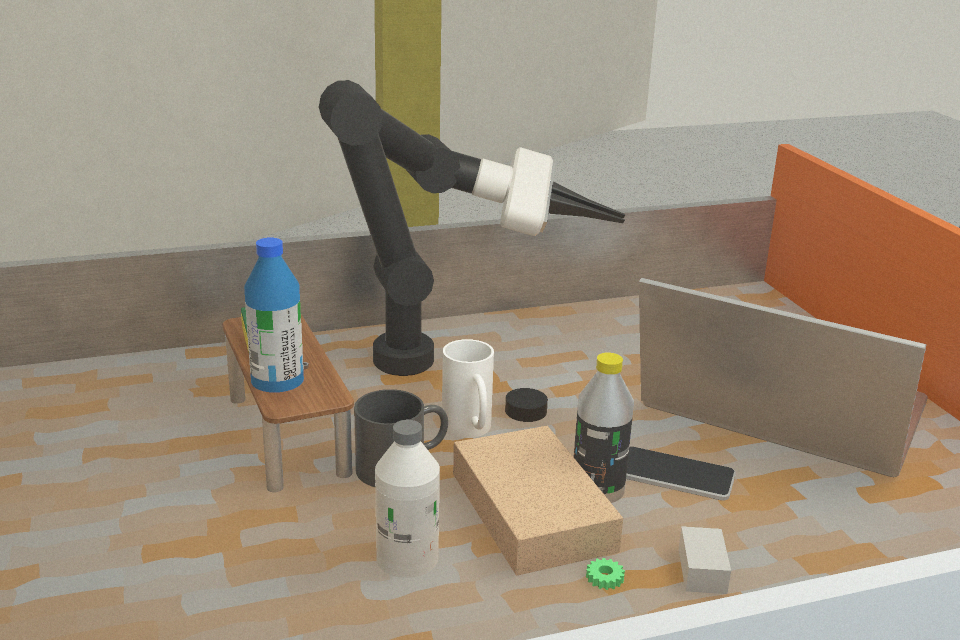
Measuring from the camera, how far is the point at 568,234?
1.74m

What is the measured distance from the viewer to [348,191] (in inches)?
187.84

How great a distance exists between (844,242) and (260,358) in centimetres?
95.4

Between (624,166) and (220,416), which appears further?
(624,166)

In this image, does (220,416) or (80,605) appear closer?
(80,605)

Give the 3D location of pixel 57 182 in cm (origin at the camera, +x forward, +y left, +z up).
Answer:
(372.5, 148.6, 48.4)

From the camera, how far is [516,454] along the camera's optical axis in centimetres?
127.8

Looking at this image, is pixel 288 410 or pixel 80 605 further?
pixel 288 410

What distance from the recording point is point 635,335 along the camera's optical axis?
1691mm

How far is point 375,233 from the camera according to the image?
1.47 m

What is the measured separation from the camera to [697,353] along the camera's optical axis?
1.38 m

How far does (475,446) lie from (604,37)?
4.90 metres

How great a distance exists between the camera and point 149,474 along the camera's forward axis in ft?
4.27

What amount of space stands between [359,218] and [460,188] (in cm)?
319.3

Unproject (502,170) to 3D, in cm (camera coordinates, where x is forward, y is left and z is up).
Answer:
(156.5, -3.3, 22.1)

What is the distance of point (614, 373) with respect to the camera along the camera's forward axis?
121.7 cm

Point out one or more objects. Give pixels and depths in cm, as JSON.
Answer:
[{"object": "cylinder", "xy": [526, 404], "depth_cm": 144.2}, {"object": "box", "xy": [536, 500], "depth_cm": 119.3}]

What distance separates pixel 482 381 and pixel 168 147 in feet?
9.87
